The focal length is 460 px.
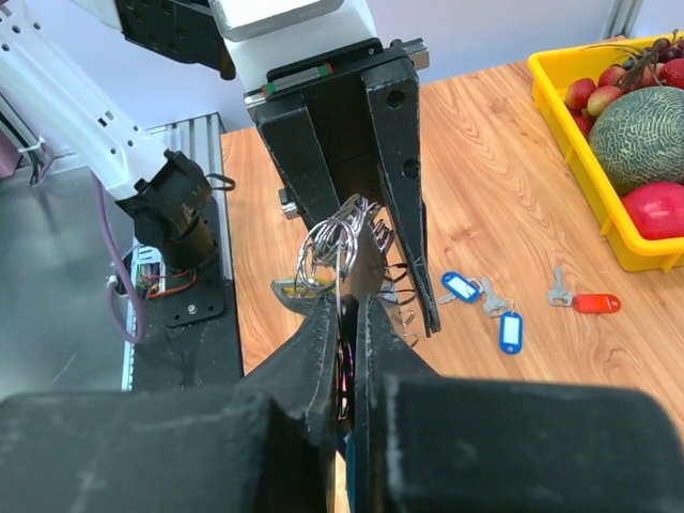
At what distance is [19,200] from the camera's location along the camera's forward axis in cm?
71.0

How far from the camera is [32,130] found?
28.59 inches

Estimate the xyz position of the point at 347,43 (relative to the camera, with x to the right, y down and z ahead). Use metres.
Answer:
(0.002, -0.086, 0.184)

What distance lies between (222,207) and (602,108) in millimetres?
507

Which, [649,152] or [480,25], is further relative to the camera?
[480,25]

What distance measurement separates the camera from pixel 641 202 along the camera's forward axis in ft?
1.539

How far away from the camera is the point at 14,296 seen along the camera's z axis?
592mm

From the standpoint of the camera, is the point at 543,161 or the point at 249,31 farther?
the point at 543,161

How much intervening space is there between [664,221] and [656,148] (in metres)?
0.083

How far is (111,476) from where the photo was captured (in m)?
0.031

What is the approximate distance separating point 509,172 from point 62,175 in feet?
2.245

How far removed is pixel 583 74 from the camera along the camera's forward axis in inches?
26.50

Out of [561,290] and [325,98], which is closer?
[325,98]

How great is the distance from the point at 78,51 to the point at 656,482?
0.811m

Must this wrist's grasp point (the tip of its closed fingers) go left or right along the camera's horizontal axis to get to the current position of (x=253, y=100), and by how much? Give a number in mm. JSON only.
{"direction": "left", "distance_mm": 31}

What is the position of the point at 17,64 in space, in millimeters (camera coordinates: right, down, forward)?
(-267, -158, 375)

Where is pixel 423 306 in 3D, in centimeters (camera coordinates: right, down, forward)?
(3.9, 2.4, 21.8)

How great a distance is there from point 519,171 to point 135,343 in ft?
1.730

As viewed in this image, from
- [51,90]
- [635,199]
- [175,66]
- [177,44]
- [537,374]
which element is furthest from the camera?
[175,66]

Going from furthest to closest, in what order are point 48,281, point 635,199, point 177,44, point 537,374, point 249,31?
point 48,281 → point 635,199 → point 537,374 → point 177,44 → point 249,31

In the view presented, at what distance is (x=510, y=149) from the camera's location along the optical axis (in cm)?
64.0

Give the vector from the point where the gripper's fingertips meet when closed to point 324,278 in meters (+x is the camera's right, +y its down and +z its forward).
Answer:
(-0.002, -0.010, 0.008)

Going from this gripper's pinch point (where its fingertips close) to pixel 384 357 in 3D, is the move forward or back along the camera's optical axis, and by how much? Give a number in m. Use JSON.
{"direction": "back", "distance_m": 0.055}

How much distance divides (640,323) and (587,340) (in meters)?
0.060

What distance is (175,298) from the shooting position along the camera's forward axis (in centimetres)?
54.6

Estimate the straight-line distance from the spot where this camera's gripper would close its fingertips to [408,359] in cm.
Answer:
5.9

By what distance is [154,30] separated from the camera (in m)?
0.267
